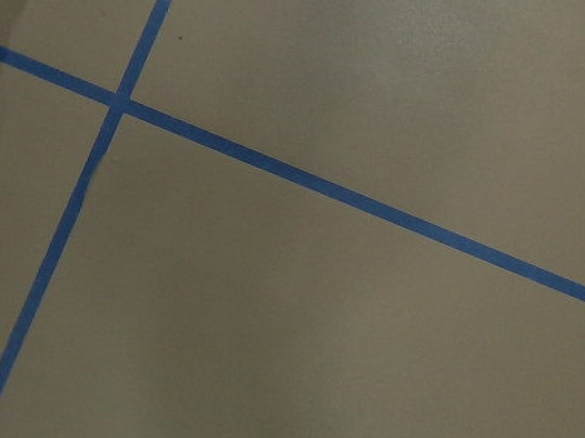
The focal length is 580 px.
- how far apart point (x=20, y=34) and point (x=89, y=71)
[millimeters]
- around 54mm
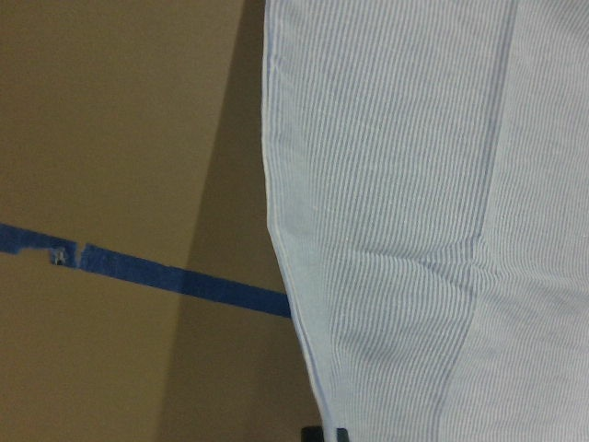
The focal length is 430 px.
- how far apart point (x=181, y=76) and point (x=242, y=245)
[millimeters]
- around 72mm
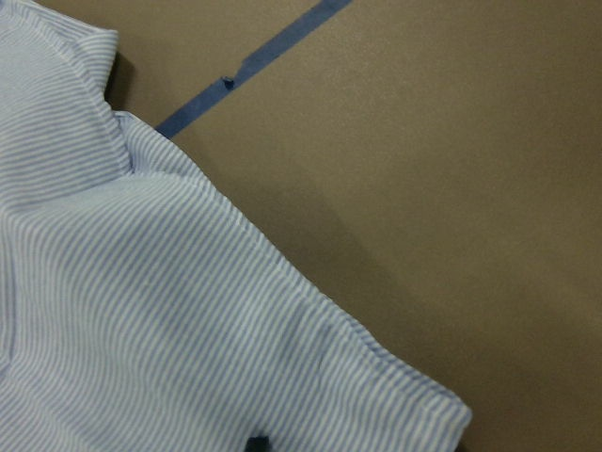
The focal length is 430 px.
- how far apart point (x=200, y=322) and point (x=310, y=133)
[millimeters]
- around 88mm
